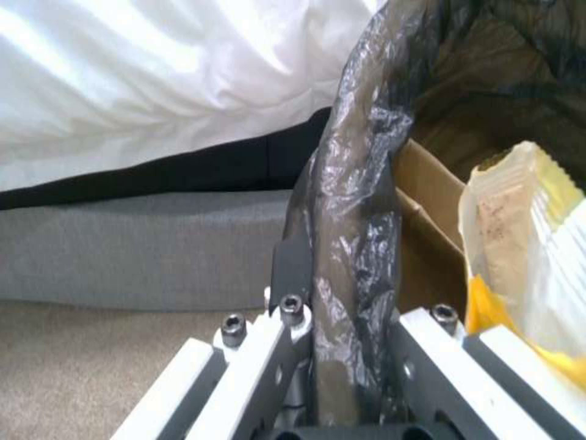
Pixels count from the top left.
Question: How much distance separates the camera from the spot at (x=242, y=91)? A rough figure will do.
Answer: 31 cm

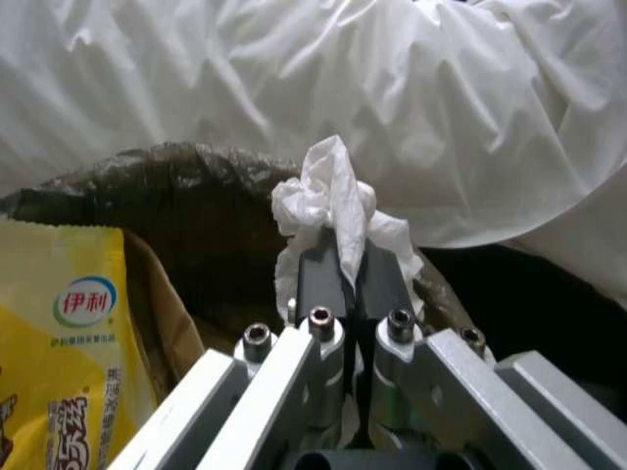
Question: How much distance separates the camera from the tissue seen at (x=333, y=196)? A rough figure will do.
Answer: 12 cm

